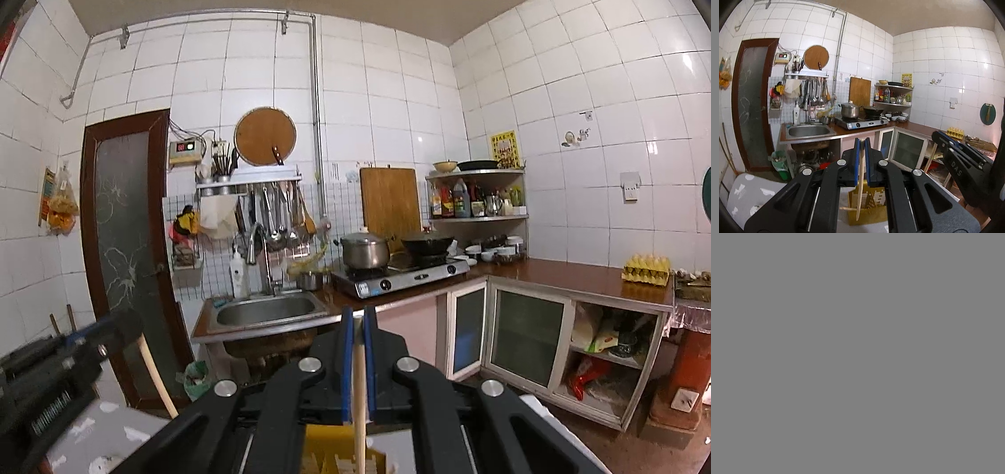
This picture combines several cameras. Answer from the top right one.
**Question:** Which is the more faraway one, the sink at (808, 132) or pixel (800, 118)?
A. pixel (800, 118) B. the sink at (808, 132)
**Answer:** A. pixel (800, 118)

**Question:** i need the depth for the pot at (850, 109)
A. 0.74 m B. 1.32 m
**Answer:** B. 1.32 m

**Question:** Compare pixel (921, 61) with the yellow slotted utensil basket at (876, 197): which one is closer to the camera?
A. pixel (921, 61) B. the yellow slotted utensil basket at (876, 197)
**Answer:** B. the yellow slotted utensil basket at (876, 197)

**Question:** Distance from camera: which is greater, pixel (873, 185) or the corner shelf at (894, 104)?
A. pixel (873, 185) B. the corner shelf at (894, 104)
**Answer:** B. the corner shelf at (894, 104)

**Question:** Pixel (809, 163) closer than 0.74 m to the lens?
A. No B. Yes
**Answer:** A. No

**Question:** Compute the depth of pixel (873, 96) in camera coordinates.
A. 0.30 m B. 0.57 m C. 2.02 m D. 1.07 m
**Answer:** C. 2.02 m

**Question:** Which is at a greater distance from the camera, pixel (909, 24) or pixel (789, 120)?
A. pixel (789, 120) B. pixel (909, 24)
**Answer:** B. pixel (909, 24)

